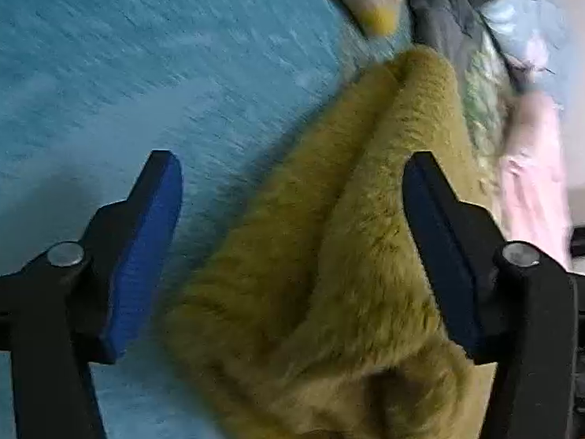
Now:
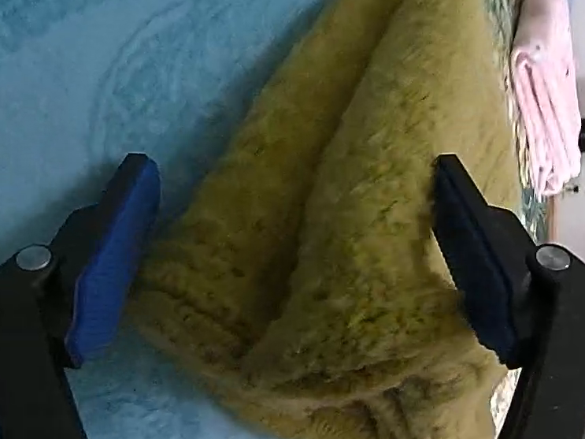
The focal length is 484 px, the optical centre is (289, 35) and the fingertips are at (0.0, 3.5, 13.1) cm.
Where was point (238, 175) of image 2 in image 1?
[259, 227]
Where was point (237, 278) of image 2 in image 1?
[259, 295]
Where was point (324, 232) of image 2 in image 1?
[338, 254]
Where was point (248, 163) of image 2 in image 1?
[266, 218]
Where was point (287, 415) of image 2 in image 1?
[288, 429]
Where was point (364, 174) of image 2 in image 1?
[364, 217]
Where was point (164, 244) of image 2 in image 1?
[200, 272]
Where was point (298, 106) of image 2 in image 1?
[306, 180]
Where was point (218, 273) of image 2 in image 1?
[244, 291]
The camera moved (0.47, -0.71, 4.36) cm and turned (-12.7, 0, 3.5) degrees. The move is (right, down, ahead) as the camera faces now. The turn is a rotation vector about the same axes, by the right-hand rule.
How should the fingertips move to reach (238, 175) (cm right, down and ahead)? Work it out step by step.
Match in image 1: (259, 227)
Lens distortion: too large to triangulate
Estimated depth ≈ 14.1 cm
Right of the camera = (x - centre x) * depth / focal length = (238 - 289) * 14.1 / 484 = -1.5 cm
Down from the camera = (y - centre y) * depth / focal length = (175 - 35) * 14.1 / 484 = 4.1 cm
From the fingertips = (right, down, depth) - fingertips = (-1.5, 4.1, 14.1) - (0.0, 3.5, 13.1) = (-1.5, 0.6, 1.0) cm
If I closed now, would that point be between the fingertips? maybe
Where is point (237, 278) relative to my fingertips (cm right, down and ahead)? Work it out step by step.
Match in image 1: (259, 295)
Lens distortion: too large to triangulate
Estimated depth ≈ 11.4 cm
Right of the camera ≈ -1.3 cm
Down from the camera ≈ 6.3 cm
From the fingertips = (right, down, depth) - fingertips = (-1.3, 6.3, 11.4) - (0.0, 3.5, 13.1) = (-1.3, 2.8, -1.7) cm
If I closed now, would that point be between the fingertips? no
